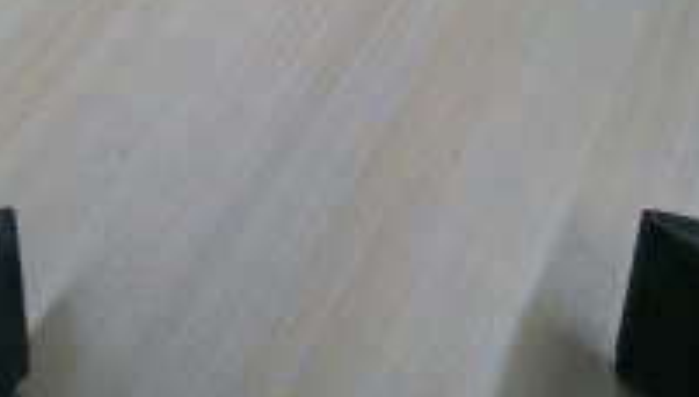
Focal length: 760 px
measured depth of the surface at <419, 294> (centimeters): 11.0
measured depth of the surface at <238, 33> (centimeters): 12.9
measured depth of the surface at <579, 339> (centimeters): 11.0
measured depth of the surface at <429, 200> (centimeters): 11.8
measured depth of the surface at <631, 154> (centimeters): 12.6
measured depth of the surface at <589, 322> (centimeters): 11.1
